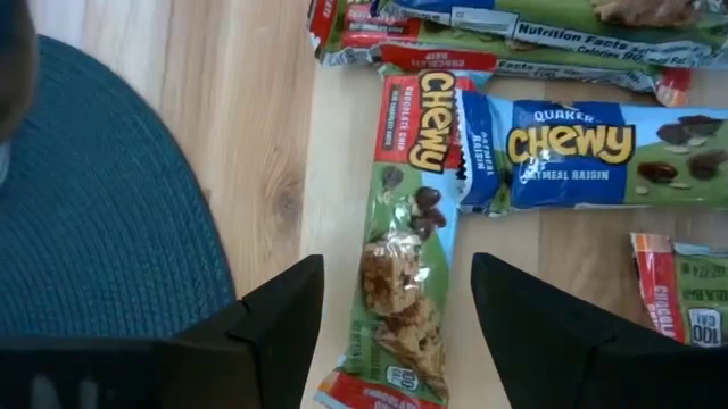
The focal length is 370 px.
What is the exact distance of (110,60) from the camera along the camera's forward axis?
18.1cm

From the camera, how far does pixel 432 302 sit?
0.12 metres

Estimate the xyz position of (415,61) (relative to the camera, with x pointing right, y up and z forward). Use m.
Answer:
(0.017, 0.052, 0.129)

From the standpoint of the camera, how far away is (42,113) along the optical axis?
187 millimetres

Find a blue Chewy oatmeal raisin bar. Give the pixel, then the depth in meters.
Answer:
[569, 153], 0.110 meters

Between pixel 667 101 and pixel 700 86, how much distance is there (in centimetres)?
1.1

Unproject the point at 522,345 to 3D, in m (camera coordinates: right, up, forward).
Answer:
(0.033, -0.029, 0.078)

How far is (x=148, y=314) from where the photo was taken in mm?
160

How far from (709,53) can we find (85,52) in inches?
10.16

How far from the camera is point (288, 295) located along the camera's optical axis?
77 mm

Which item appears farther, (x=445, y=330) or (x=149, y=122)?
(x=149, y=122)

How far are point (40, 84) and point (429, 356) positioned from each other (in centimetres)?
23.1

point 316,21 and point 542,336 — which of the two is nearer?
point 542,336

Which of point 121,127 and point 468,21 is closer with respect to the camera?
point 468,21

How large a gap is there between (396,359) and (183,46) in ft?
0.54

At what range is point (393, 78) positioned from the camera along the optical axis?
0.13 metres

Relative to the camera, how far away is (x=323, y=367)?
0.464 ft

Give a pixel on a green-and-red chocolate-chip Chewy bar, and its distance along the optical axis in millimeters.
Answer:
(397,256), 122 millimeters

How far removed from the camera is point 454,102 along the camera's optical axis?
0.12m
